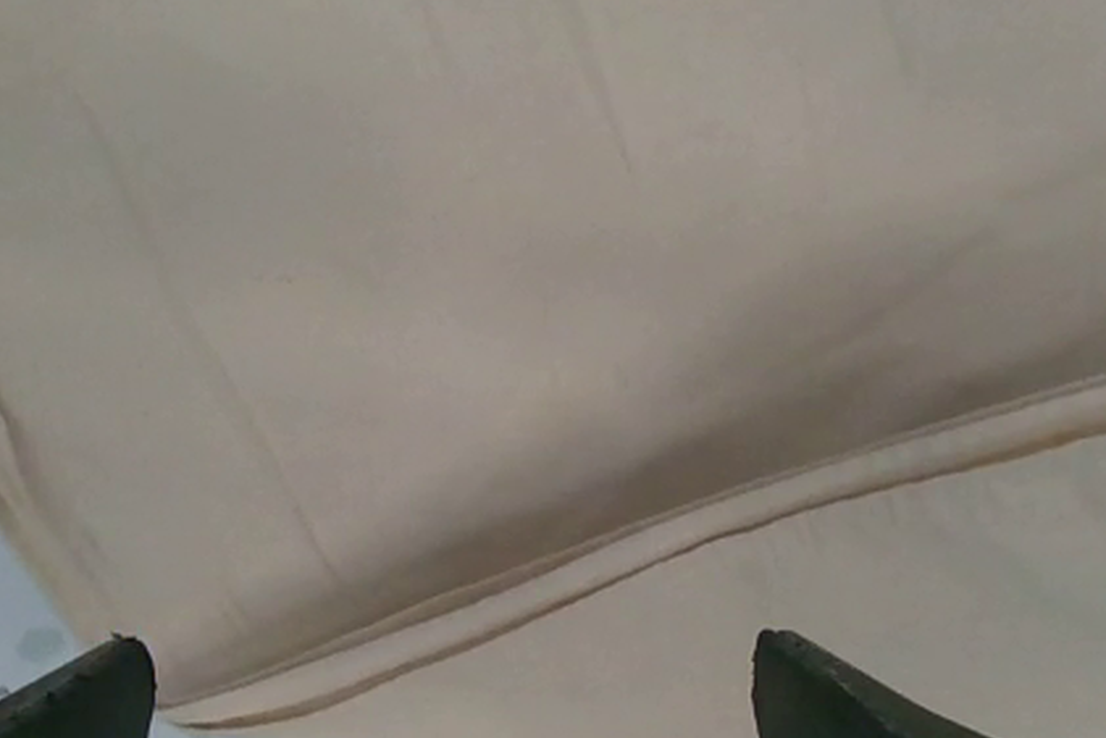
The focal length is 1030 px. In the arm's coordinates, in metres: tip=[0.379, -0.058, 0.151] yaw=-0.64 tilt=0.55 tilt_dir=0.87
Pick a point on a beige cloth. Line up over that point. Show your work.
Beige cloth: pixel (350, 229)
Spot straight below the gripper: (452, 428)
Gap right in the picture ~ -0.025 m
Gap up in the picture ~ 0.052 m
Picture right, in the arm's axes = (cos(yaw), sin(yaw)) = (cos(-0.64), sin(-0.64)) = (0.802, -0.597)
Picture up, in the arm's axes = (-sin(yaw), cos(yaw)) = (0.597, 0.802)
Move = gap right * picture right + gap up * picture up = -0.025 * (0.802, -0.597) + 0.052 * (0.597, 0.802) = (0.011, 0.057) m
New position = tip + move = (0.379, -0.058) + (0.011, 0.057) = (0.390, -0.001) m
Distance to move = sqrt(0.011**2 + 0.057**2) = 0.058 m
Lined up before the move (within 0.02 m)? 0.058 >= 0.02, so no
